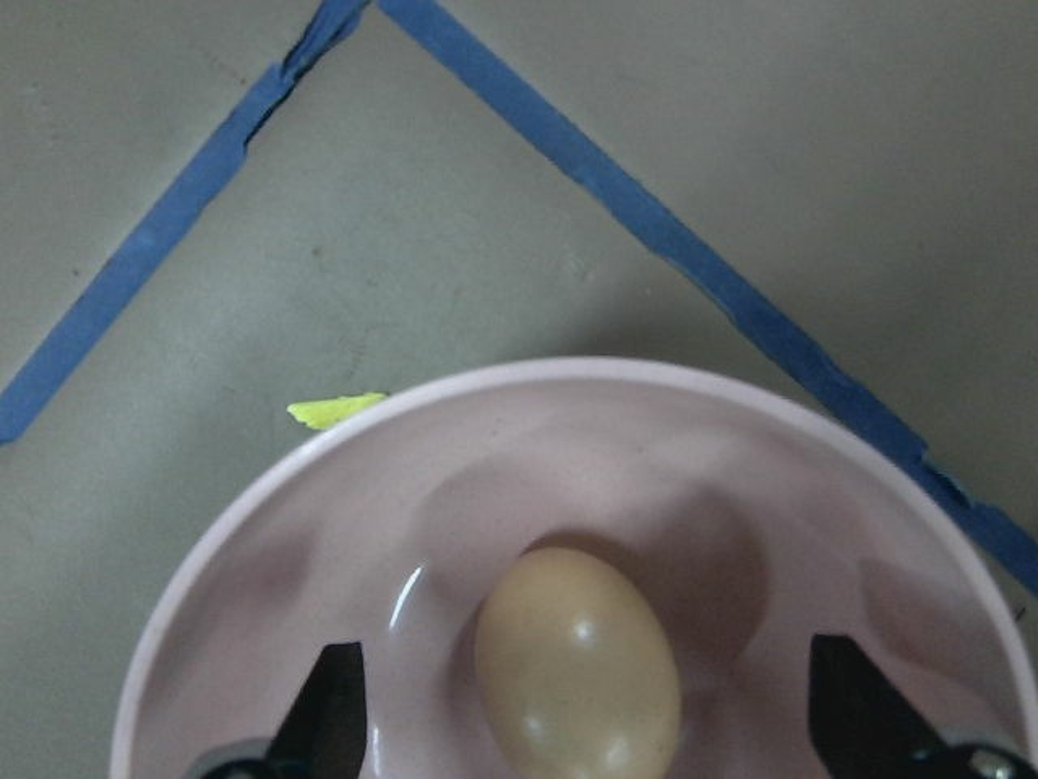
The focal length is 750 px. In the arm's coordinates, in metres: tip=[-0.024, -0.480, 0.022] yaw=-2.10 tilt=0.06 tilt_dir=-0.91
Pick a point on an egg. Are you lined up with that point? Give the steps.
Egg: pixel (578, 682)
Spot straight below the gripper: (581, 662)
Gap right in the image ≈ -0.001 m
Gap up in the image ≈ -0.002 m
Image right, in the arm's axes = (cos(yaw), sin(yaw)) = (cos(-2.10), sin(-2.10)) = (-0.505, -0.863)
Image up, in the arm's axes = (-sin(yaw), cos(yaw)) = (0.863, -0.505)
Move = gap right · image right + gap up · image up = -0.001 · (-0.505, -0.863) + (-0.002) · (0.863, -0.505) = (-0.001, 0.002) m
New position = tip + move = (-0.024, -0.480) + (-0.001, 0.002) = (-0.025, -0.478) m
Length of the move = √((-0.001)² + 0.002²) = 0.002 m
Lined up (within 0.02 m)? 0.002 < 0.02, so yes
